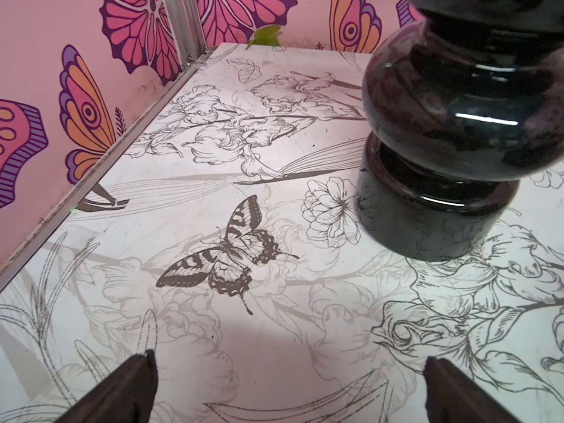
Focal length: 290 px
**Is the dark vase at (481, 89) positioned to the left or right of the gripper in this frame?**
The dark vase at (481, 89)? right.

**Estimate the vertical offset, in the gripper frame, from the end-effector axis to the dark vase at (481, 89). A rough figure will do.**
It's 8 centimeters up in the gripper's frame.

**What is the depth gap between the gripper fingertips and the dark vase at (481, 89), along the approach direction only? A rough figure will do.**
Roughly 6 centimeters ahead of the tips.

